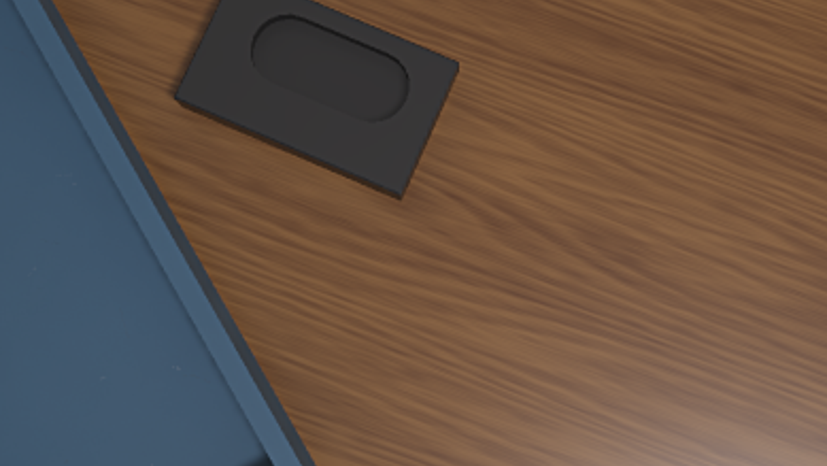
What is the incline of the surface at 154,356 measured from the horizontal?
0°
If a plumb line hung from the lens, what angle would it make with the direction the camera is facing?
8°
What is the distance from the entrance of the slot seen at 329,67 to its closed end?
0.4 centimeters
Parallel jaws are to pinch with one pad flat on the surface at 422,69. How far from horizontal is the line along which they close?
90°
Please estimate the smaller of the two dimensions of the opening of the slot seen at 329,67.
2.0 centimeters
